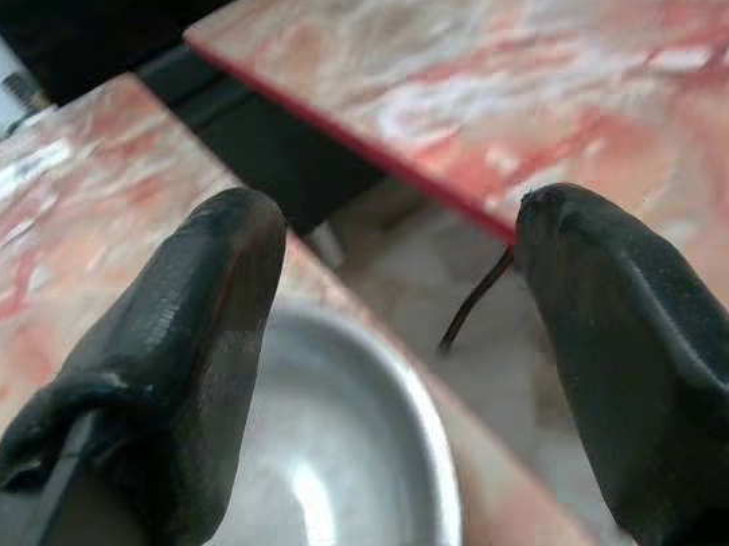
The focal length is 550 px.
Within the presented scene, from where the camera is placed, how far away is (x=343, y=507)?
0.16 metres

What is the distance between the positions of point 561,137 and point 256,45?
45.1cm

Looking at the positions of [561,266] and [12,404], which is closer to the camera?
[561,266]

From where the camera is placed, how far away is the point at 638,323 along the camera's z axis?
6.2cm

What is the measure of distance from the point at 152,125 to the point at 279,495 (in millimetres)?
481

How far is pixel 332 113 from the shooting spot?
36.4 centimetres

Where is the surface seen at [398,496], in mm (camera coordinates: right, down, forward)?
(10, 63, 153)

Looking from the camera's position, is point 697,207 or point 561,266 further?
point 697,207

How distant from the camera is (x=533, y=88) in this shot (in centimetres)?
29.2

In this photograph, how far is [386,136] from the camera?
0.31 metres

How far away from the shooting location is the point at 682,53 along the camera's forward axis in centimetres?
26.3

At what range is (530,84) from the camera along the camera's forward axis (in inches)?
11.62

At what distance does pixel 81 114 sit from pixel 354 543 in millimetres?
721

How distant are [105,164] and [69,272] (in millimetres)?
191

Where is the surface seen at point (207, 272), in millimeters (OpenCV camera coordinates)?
(-19, 0, 65)

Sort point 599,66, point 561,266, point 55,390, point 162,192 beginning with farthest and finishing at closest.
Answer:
point 162,192 → point 599,66 → point 561,266 → point 55,390

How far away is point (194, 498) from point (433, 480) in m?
0.08

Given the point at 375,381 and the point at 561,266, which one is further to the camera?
the point at 375,381

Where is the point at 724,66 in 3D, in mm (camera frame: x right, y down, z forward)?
(167, -96, 242)

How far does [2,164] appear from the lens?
2.189ft

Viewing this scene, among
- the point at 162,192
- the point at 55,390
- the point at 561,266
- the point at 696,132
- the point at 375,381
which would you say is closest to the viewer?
the point at 55,390

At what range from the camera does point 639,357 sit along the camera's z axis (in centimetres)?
6.1

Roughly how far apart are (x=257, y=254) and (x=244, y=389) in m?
0.02
